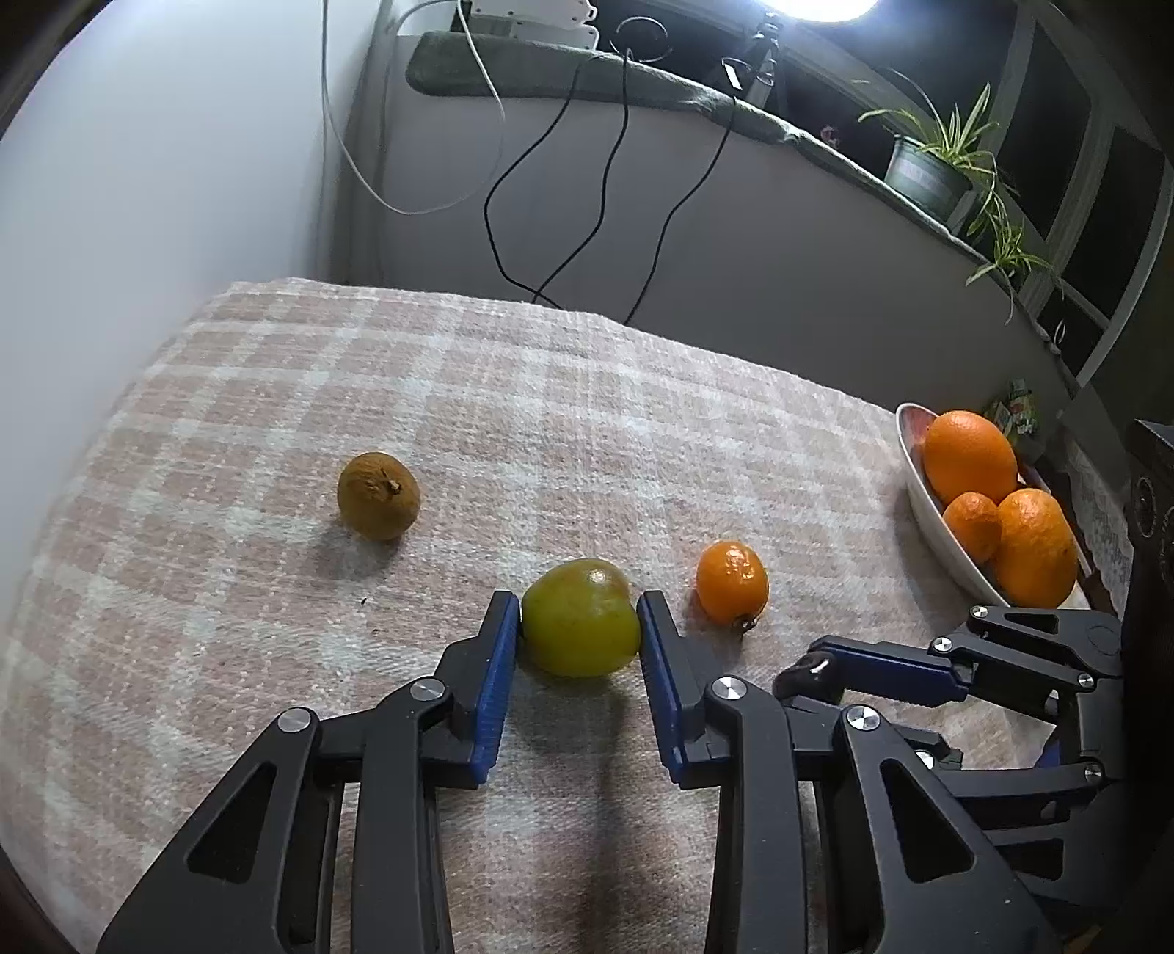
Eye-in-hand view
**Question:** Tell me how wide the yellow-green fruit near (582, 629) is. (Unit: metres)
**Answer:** 0.030 metres

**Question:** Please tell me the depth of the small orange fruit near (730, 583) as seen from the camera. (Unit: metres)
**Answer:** 0.134 metres

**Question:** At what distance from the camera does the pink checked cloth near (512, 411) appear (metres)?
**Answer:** 0.187 metres

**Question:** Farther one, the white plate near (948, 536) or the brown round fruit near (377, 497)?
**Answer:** the white plate

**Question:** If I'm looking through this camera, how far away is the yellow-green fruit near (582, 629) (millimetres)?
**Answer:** 106 millimetres

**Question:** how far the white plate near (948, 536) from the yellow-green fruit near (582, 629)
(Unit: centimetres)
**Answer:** 18.9 centimetres

